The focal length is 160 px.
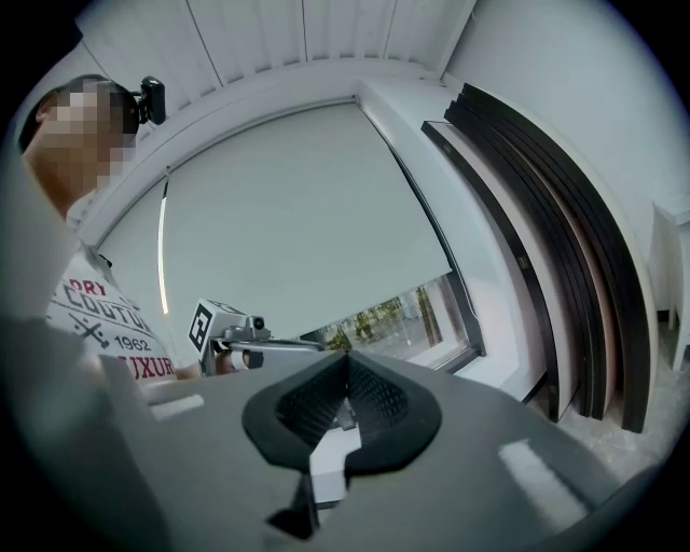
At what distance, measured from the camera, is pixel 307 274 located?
792 millimetres

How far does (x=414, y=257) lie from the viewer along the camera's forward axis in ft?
2.807

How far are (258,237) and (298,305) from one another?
0.427 meters

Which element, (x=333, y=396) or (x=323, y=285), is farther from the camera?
(x=323, y=285)

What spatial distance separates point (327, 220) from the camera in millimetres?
844

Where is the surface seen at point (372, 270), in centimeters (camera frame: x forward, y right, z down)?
(82.4, 11.7, -1.5)

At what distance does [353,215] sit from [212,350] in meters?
0.841

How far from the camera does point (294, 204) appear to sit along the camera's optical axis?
844 mm

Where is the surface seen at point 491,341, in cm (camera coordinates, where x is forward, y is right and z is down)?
(70.6, 79.9, 38.6)

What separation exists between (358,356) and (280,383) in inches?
1.95

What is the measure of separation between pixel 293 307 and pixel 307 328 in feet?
0.398

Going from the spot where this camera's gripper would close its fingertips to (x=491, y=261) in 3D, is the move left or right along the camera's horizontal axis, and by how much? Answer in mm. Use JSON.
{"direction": "right", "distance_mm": 667}

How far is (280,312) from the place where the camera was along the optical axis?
754 millimetres

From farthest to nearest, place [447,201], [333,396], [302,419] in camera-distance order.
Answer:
[447,201], [333,396], [302,419]

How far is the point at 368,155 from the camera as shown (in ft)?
3.080

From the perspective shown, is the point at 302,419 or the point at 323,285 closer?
the point at 302,419

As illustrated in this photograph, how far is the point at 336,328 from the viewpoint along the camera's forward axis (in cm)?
87.3

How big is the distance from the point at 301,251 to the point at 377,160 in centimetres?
78.2

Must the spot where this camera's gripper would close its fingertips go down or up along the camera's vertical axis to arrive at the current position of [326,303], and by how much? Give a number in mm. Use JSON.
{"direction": "down", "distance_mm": 96}

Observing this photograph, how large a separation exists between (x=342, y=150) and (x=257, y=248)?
0.829 metres

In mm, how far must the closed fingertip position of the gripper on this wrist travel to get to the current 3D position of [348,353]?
10

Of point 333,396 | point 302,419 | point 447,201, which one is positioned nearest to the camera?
point 302,419

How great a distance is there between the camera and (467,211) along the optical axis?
659mm

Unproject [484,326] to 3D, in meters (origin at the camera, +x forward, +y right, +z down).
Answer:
(0.741, 0.764, 0.301)

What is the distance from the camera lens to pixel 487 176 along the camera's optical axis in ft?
1.763

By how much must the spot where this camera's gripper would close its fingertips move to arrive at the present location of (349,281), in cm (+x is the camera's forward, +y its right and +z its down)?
(69.9, 0.8, -0.8)
